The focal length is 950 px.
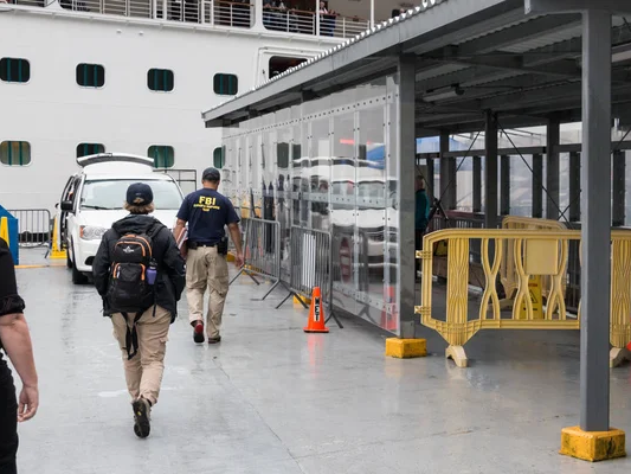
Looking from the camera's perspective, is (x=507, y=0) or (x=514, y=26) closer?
(x=507, y=0)

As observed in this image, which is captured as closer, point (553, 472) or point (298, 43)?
point (553, 472)

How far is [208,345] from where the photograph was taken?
1079 centimetres

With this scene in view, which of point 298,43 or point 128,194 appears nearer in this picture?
point 128,194

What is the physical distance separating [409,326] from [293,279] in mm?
3955

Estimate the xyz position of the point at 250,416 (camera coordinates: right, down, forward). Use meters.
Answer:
(-0.51, 1.41, 7.49)

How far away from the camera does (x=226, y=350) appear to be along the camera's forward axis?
34.4ft

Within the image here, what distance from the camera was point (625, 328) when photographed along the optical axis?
9494 mm

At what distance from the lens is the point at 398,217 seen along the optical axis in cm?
1002

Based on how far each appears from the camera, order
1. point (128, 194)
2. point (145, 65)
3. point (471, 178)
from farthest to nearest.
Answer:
point (145, 65) > point (471, 178) > point (128, 194)

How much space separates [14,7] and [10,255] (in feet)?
75.5

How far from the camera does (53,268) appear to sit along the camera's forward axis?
19715 mm

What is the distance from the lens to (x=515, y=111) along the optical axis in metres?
15.5

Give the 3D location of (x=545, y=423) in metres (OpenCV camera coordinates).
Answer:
(1.75, 1.42, 7.23)

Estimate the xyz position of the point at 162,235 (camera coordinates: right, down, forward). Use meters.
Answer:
(-1.15, -0.01, 7.15)

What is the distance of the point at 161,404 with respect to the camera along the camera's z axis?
26.0ft

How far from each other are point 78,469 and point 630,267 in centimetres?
591

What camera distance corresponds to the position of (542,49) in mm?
10283

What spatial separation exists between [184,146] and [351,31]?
27.3ft

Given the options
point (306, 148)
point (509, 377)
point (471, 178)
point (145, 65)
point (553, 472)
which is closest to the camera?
point (553, 472)

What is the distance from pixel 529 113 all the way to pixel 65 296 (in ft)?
26.3

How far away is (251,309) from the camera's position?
44.9 ft

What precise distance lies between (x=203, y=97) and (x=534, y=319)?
19829 mm
